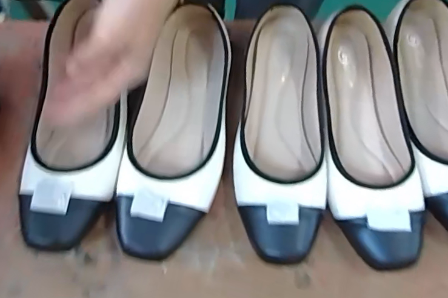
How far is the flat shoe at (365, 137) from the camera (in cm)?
39.2
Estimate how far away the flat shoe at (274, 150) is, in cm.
39.7
